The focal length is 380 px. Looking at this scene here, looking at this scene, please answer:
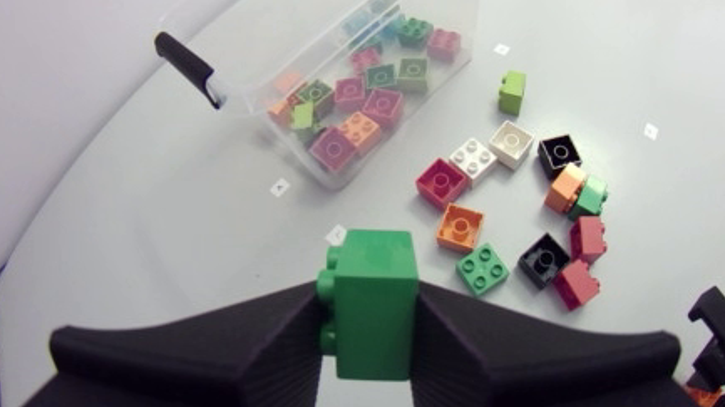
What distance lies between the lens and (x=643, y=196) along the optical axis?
0.28 meters

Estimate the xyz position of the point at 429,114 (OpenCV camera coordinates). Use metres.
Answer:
(0.069, -0.091, 0.377)

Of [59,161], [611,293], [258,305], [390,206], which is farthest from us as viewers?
[59,161]

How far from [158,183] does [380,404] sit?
0.36 metres

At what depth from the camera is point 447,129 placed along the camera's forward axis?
1.196 feet

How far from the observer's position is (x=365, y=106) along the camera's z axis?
0.30 metres

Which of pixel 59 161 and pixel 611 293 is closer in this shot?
pixel 611 293

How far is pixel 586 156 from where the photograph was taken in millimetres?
317

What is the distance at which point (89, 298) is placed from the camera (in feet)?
1.25

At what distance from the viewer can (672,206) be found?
0.27 meters

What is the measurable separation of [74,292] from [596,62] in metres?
0.72

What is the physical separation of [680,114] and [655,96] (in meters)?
0.04

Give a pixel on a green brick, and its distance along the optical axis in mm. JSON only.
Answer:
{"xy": [379, 275], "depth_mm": 88}

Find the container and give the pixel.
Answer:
(330, 14)

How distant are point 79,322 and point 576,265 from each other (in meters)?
0.55

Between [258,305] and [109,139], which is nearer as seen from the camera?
[258,305]

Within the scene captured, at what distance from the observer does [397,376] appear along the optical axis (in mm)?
93

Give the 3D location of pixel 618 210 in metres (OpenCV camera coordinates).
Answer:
(0.232, 0.009, 0.288)

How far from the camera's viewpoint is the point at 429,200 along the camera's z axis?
1.084 ft
